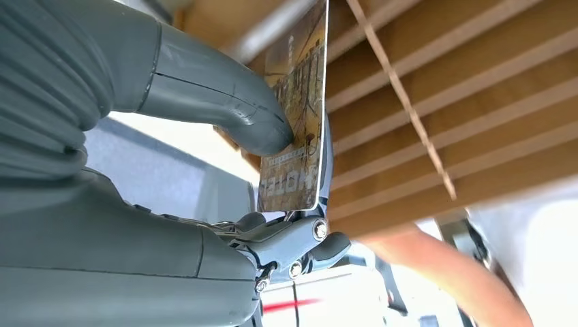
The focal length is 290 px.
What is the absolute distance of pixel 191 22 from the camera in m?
0.19
